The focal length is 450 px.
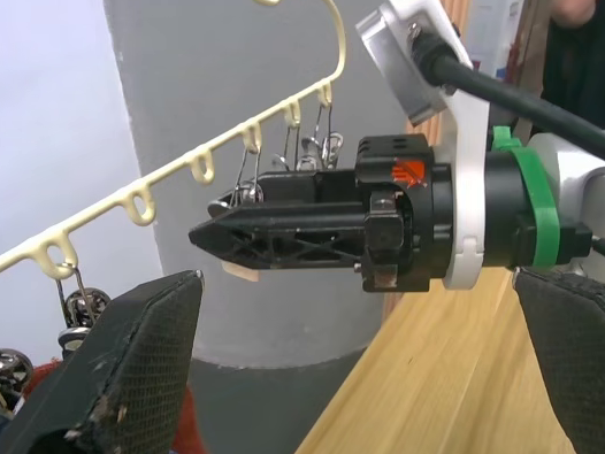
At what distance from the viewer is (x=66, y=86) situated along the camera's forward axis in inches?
32.60

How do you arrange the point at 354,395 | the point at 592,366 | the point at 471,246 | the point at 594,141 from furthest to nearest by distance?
the point at 354,395 → the point at 471,246 → the point at 594,141 → the point at 592,366

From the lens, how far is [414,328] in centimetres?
45.6

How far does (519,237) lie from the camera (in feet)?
0.527

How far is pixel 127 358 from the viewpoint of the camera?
66 mm

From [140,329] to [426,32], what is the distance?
0.116m

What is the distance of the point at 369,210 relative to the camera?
165 millimetres

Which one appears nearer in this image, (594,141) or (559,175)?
(594,141)

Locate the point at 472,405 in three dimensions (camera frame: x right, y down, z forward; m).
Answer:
(0.145, 0.153, 0.377)

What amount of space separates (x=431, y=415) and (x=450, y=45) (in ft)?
1.058

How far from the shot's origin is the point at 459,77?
118 mm

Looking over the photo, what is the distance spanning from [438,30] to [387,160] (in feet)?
0.153

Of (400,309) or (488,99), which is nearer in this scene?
(488,99)

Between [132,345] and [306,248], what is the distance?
108 mm

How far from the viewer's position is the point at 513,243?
0.164m

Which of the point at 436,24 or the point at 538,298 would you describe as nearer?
the point at 538,298

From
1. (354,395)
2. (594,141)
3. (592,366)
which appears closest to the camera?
(592,366)

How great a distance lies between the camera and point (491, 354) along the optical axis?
0.425 m

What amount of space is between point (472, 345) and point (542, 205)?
0.314 metres

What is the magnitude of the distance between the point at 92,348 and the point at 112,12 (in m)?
0.926

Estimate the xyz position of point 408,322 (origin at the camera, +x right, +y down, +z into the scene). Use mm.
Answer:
(109, 99, 462)

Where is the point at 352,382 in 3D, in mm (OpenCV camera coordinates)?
(44, 139, 400)

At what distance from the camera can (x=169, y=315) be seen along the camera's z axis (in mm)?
83
